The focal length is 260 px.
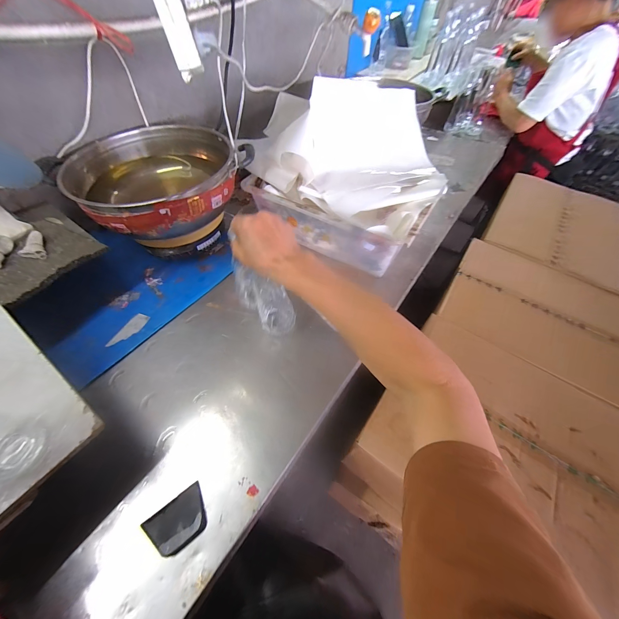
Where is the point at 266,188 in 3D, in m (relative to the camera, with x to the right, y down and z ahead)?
(-0.100, -0.283, 0.621)

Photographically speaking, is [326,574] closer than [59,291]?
Yes

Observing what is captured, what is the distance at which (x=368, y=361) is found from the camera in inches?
11.02

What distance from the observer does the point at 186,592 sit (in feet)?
1.043

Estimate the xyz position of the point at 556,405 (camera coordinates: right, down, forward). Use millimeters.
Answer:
(495, 193, 531)

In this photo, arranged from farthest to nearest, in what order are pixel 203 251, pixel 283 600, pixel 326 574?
pixel 203 251 → pixel 326 574 → pixel 283 600

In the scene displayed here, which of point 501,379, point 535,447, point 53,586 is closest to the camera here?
point 53,586

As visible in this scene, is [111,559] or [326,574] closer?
[111,559]

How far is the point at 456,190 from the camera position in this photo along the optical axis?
0.911 metres

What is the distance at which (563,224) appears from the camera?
2.932 ft

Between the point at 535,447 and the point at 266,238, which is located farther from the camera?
the point at 535,447

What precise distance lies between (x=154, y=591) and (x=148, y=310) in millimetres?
448

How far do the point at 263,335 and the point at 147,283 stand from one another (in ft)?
1.025

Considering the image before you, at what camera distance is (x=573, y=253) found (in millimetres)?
801

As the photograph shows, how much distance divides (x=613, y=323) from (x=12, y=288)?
1.295 metres

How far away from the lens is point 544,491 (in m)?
0.441

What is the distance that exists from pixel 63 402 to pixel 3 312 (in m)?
0.206

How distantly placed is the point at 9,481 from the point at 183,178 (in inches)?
26.21

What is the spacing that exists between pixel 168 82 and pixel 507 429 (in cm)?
112.0

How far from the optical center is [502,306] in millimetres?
704

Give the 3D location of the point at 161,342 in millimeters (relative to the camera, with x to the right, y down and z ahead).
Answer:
(-288, 64, 517)

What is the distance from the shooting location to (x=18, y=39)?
45.9 centimetres

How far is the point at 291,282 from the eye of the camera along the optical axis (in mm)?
308
